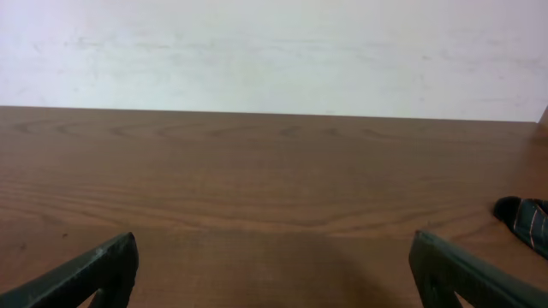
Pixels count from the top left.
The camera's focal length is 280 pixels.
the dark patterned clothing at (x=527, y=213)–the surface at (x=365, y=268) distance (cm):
20.2
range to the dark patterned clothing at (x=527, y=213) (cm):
31.2
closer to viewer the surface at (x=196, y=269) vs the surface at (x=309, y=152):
surface at (x=196, y=269)
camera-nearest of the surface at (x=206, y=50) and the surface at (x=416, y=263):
surface at (x=416, y=263)
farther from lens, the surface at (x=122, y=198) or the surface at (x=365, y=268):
surface at (x=122, y=198)
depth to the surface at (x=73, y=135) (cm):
51.6
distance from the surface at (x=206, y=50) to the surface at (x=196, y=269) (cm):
41.4
